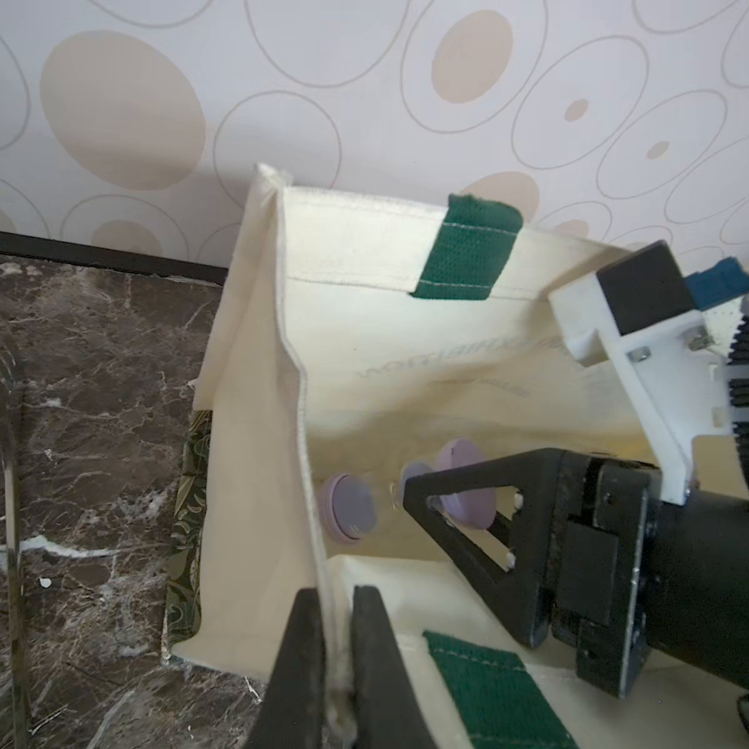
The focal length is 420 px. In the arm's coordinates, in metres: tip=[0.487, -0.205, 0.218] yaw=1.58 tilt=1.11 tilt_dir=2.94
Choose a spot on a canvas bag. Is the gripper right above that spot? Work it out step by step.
Canvas bag: at (388, 260)
Where the gripper would land: (200, 650)
Gap right in the image: about 0.018 m
Gap up in the image: about 0.107 m
Image right, in the arm's axes = (cos(yaw), sin(yaw)) = (cos(1.58), sin(1.58)) = (-0.009, 1.000)
Image up, in the arm's axes = (-sin(yaw), cos(yaw)) = (-1.000, -0.009)
Move = gap right * image right + gap up * image up = 0.018 * (-0.009, 1.000) + 0.107 * (-1.000, -0.009) = (-0.107, 0.017) m
Goal = tip + move = (0.487, -0.205) + (-0.107, 0.017) = (0.380, -0.188) m
Length of the move = sqrt((-0.107)^2 + 0.017^2) = 0.108 m
Lined up (within 0.02 m)? 0.108 >= 0.02, so no
